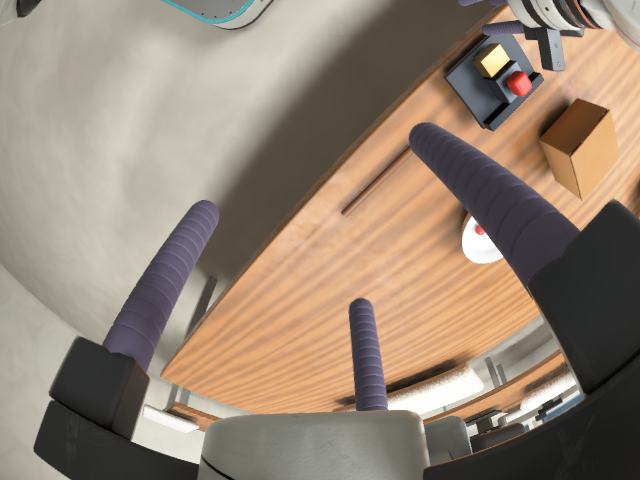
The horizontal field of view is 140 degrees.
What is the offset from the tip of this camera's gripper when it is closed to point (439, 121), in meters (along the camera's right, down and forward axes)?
(0.205, -0.200, 0.253)

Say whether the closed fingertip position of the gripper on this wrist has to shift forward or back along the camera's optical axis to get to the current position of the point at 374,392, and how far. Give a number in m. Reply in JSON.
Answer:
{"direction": "back", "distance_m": 0.025}

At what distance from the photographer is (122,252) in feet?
5.240

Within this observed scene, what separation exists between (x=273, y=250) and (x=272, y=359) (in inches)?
20.11

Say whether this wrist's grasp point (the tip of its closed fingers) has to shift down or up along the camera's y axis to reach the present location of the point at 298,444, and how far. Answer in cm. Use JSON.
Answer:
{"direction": "down", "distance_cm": 3.9}

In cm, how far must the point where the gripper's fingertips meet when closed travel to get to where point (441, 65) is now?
39.7

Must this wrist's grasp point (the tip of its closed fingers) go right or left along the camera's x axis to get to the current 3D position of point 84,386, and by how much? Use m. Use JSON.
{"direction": "left", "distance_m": 0.068}

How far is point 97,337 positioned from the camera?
254.1 cm

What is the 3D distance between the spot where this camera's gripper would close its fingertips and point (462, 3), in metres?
0.343

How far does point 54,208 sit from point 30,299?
260.1 centimetres

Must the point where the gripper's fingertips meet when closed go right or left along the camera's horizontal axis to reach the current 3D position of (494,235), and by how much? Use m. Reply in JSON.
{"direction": "right", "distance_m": 0.034}

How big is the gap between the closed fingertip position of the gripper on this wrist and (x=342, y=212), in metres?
0.359

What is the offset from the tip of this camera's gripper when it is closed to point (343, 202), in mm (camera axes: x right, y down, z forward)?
(40, -64, 355)

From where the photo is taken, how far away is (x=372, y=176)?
46.3cm

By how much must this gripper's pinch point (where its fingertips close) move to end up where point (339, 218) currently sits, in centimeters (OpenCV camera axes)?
(3.4, -3.5, 37.6)

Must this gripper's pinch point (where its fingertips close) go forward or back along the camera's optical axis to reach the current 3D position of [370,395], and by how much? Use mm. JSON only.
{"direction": "back", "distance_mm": 26}

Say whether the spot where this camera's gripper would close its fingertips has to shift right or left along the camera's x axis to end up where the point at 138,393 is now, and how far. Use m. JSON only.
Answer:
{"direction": "left", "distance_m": 0.058}

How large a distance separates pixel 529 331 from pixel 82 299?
5.228 m

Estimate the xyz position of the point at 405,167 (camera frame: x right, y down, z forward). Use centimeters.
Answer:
(15.7, -13.3, 45.0)

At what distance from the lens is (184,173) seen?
4.124ft
